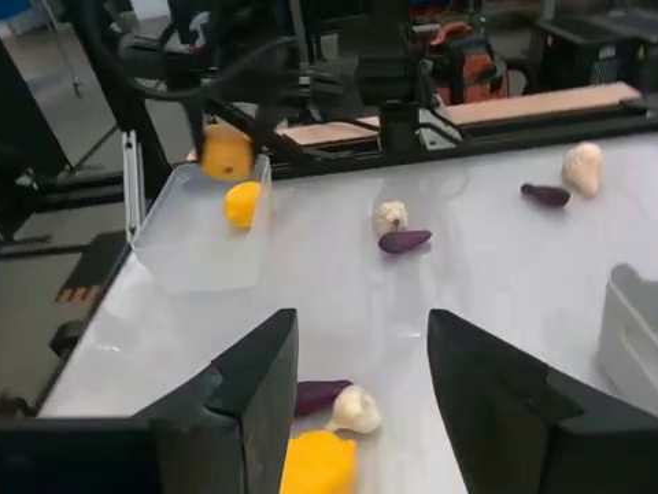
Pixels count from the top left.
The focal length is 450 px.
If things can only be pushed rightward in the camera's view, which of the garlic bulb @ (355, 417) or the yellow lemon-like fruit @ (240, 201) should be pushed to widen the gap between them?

the garlic bulb

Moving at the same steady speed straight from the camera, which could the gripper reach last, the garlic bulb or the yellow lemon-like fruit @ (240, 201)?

the yellow lemon-like fruit

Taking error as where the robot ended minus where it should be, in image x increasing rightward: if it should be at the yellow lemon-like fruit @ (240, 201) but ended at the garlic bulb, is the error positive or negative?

positive

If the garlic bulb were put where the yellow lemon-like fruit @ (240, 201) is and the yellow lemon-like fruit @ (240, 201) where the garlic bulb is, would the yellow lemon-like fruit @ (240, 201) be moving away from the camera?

no

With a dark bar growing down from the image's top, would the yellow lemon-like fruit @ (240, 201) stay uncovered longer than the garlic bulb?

no

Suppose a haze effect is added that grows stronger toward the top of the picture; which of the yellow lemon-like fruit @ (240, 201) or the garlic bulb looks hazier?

the yellow lemon-like fruit

